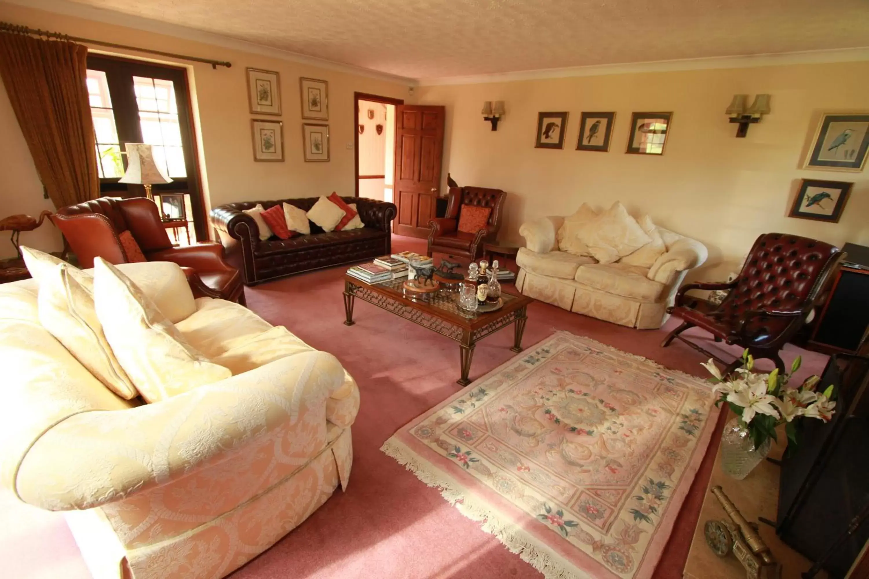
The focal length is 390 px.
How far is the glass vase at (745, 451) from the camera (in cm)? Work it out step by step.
Edge pixels: (748, 431), (723, 471)
Actual size ≈ 19.9 cm
Size in the image = √((748 − 723)² + (471 − 431)²) = 47 px
Distance from the camera = focal length × actual size / size in the image = 390 × 19.9 / 47 = 165.1 cm
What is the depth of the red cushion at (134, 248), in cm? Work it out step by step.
Edge pixels: (122, 231), (139, 262)
Actual size ≈ 26.8 cm
Size in the image = √((139 − 122)² + (262 − 231)²) = 35 px
Distance from the camera = focal length × actual size / size in the image = 390 × 26.8 / 35 = 298.6 cm
